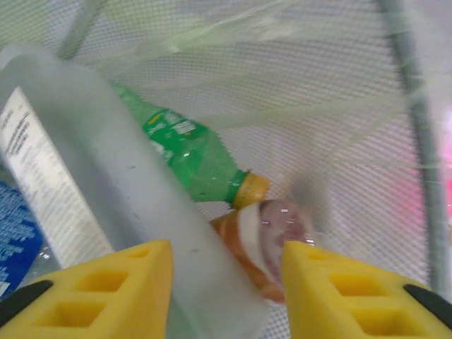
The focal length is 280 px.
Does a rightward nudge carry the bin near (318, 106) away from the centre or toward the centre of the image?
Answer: away from the centre
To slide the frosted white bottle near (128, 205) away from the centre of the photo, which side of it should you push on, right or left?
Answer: right
